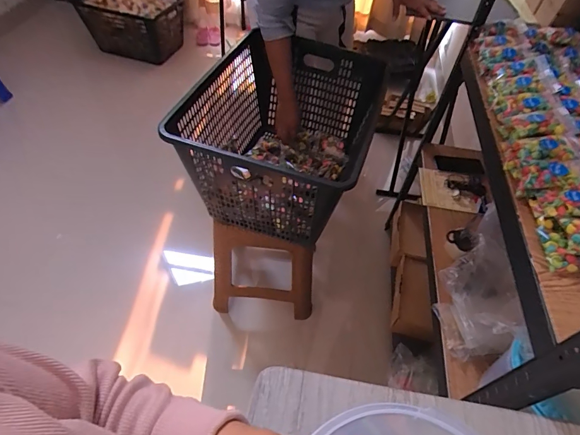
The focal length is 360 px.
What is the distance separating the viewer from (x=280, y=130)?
1.275 m

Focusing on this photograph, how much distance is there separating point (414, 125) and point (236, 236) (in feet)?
5.404

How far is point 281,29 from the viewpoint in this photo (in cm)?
107.9

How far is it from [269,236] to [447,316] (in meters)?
0.507

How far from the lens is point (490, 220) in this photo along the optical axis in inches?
40.87

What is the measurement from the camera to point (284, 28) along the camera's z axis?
3.519ft

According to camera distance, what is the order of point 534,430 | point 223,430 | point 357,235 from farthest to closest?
point 357,235 > point 534,430 > point 223,430

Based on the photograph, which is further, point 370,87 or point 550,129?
point 370,87

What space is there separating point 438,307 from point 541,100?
1.646 feet

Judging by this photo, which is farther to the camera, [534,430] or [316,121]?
[316,121]

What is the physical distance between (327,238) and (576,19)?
4.079ft

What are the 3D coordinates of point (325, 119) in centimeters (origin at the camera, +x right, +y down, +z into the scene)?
(12.6, -33.9, 125.2)

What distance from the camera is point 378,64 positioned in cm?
106.6

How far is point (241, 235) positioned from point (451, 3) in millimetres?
1059

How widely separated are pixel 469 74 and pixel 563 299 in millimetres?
699

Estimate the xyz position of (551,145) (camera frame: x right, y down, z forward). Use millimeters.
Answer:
(468, -129, 628)

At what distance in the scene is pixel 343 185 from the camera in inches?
28.21

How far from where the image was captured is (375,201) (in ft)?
7.568

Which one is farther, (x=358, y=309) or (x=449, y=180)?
(x=358, y=309)

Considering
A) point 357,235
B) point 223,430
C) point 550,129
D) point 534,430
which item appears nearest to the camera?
point 223,430

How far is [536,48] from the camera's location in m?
0.889

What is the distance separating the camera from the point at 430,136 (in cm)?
127.2

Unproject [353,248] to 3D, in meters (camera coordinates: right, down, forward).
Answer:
(0.324, 0.157, 1.830)
